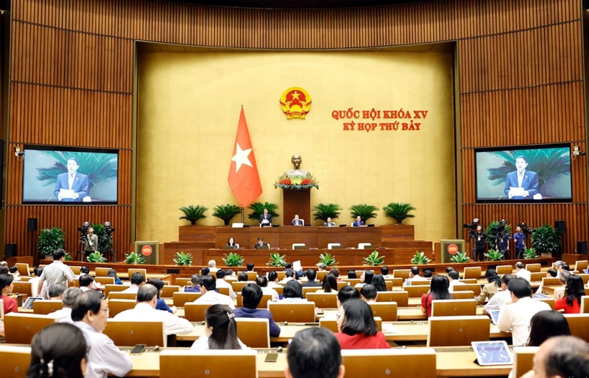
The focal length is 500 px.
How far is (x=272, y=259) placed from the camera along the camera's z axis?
11117 millimetres

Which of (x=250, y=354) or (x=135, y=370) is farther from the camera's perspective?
(x=135, y=370)

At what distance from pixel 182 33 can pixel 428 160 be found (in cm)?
875

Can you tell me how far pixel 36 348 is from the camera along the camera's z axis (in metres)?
1.58

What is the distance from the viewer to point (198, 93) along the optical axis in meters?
16.0

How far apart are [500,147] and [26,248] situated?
13477 millimetres

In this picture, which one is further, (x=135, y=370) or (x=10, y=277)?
(x=10, y=277)

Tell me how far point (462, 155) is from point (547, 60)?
3.48 metres

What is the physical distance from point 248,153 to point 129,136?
360cm

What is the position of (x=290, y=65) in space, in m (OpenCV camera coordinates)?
(-0.14, -4.04, 16.14)

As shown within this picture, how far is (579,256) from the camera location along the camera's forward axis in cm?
1259

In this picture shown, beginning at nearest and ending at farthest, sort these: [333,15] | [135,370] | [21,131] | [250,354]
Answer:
1. [250,354]
2. [135,370]
3. [21,131]
4. [333,15]

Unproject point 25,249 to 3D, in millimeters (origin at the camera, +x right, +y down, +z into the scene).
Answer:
(-7126, 1605, 13109)

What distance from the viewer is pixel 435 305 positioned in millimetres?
4258

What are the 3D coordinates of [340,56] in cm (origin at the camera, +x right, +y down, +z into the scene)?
(149, -434, 1617)

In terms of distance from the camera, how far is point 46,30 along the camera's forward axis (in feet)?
45.1

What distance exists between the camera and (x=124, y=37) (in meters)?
14.8

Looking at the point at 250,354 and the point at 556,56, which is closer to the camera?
the point at 250,354

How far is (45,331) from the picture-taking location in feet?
5.31

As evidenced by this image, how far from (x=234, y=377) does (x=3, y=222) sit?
13134 millimetres

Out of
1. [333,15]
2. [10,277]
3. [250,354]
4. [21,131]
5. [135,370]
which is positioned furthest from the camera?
[333,15]

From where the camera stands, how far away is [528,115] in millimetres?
14219

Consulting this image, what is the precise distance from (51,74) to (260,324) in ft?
42.5
